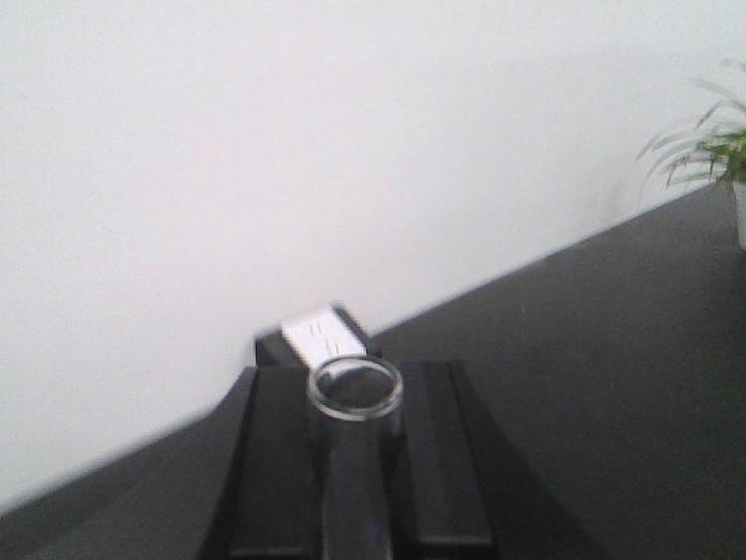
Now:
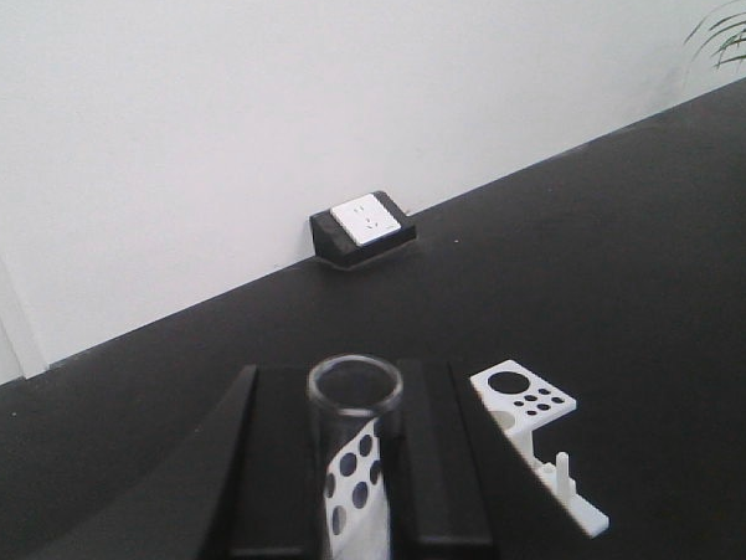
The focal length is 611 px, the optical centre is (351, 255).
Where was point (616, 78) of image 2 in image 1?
[570, 192]
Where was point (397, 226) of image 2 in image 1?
[361, 348]
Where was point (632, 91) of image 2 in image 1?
[584, 205]
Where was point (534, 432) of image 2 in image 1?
out of view
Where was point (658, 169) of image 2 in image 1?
[631, 289]
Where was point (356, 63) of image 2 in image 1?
[318, 156]
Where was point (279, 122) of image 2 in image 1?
[225, 218]
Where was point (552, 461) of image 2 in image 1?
out of view
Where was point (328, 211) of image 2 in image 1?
[277, 329]
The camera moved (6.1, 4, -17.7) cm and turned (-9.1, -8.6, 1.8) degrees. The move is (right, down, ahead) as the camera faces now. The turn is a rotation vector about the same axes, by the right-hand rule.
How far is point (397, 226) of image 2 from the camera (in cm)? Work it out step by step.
Same point in image 1: (361, 348)
Lens distortion: small
With the camera's turn undone = (361, 348) rotated by (9.1, 8.6, -1.8) degrees = (455, 249)
Disparity in x = 455 - 397 = 58 px
Pixels from centre = 455 - 351 = 104 px
Depth = (focal length · move right - pixels from centre · move ahead) / disparity = (611 · 6.1 - 104 · (-17.7)) / 58 = (3727.1 - (-1840.8)) / 58 = 5567.9 / 58 = 96.0 cm
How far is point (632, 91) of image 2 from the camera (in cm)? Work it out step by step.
Same point in image 1: (584, 205)
Lens distortion: small
With the camera's turn undone = (584, 205) rotated by (9.1, 8.6, -1.8) degrees = (702, 88)
Disparity in x = 702 - 632 = 70 px
Pixels from centre = 702 - 351 = 351 px
Depth = (focal length · move right - pixels from centre · move ahead) / disparity = (611 · 6.1 - 351 · (-17.7)) / 70 = (3727.1 - (-6212.7)) / 70 = 9939.8 / 70 = 142.0 cm
